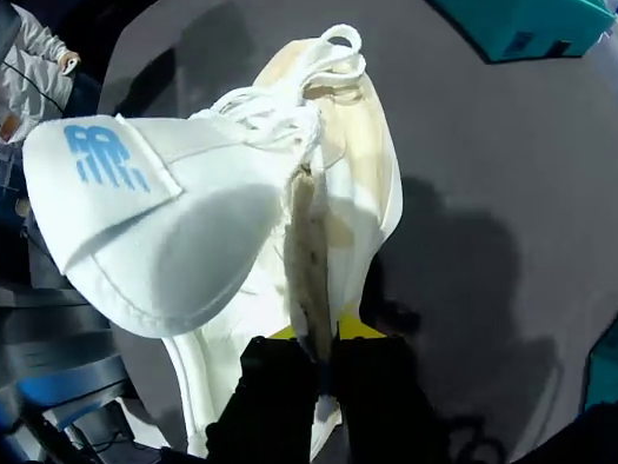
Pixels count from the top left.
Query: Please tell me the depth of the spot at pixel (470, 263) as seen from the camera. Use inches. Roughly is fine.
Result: The depth is 7 in.
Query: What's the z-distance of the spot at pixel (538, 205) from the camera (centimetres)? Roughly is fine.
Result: Estimated at 17 cm.
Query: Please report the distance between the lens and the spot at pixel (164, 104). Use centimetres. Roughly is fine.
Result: It's 28 cm away.
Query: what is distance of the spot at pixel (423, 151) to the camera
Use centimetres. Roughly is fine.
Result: Somewhere near 20 cm.
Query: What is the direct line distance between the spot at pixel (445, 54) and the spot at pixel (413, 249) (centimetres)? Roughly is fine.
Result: About 23 cm.
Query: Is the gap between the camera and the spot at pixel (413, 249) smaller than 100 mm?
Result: nope
